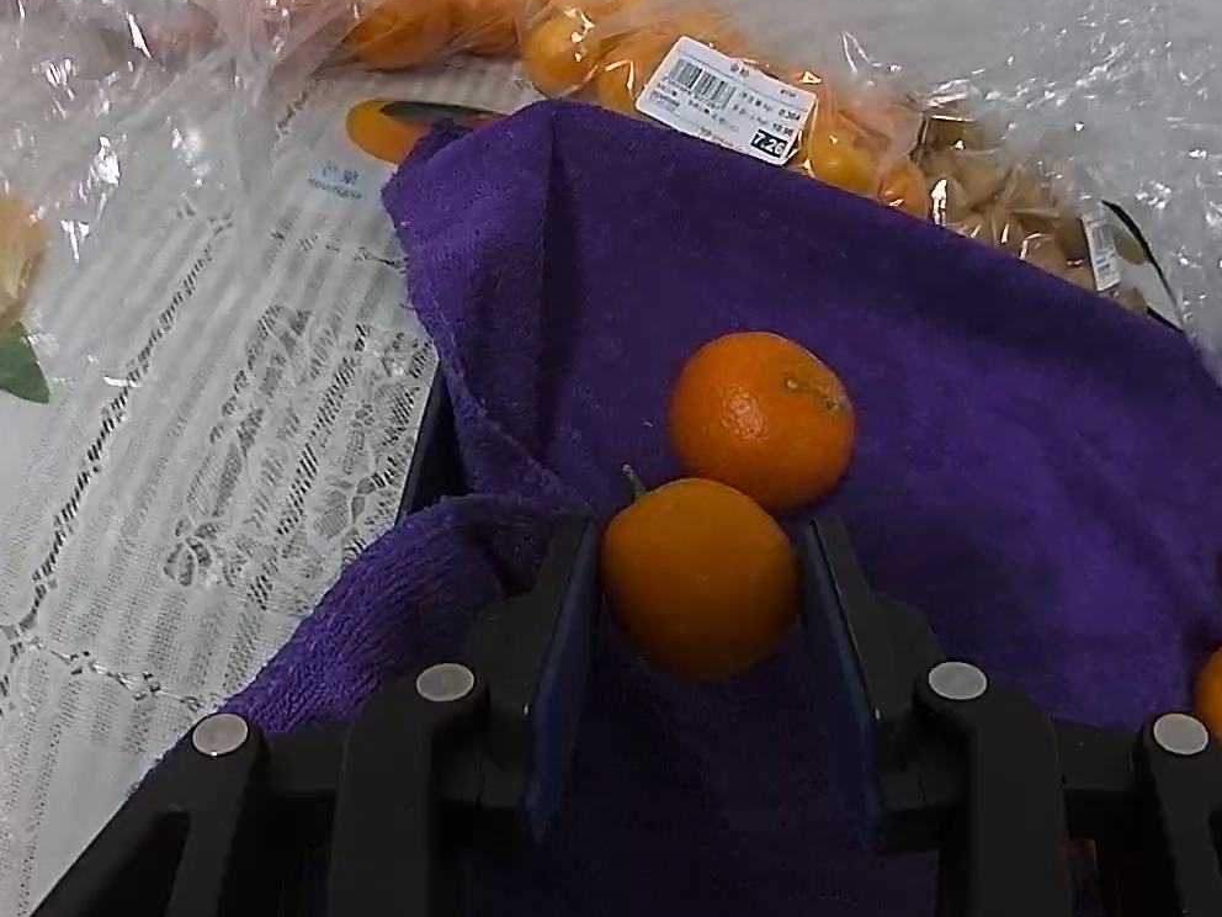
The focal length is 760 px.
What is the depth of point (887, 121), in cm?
27.9
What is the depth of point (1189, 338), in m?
0.259
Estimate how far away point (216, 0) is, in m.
0.156
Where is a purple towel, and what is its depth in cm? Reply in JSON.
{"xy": [1019, 379], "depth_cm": 24.9}
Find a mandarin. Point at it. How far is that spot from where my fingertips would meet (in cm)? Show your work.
Where the fingertips would meet: at (696, 543), depth ≈ 13.1 cm
Mandarin: at (699, 582), depth ≈ 11.0 cm
Ahead = object depth - fingertip depth = 11.0 - 13.1 = -2.1 cm
Right of the fingertips ≈ 0.0 cm
Down from the fingertips ≈ 0.1 cm
Distance = √(ahead² + right² + down²) = √((-2.1)² + 0.0² + 0.1²) = 2.1 cm
